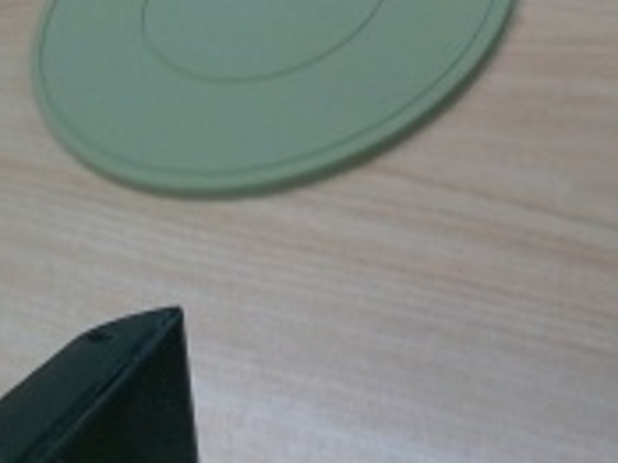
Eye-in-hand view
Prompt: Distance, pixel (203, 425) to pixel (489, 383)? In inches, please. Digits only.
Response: 2.7

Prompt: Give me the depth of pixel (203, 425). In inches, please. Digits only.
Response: 7.2

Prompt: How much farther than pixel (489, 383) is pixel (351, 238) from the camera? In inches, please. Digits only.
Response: 1.3

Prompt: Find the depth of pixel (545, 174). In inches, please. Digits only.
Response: 7.6

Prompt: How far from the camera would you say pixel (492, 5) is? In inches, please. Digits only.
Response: 9.0

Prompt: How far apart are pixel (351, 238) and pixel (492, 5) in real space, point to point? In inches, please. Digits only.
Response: 3.4

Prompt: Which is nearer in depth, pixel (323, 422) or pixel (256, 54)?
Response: pixel (323, 422)

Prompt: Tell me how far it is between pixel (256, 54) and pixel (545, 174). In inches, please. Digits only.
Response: 4.0

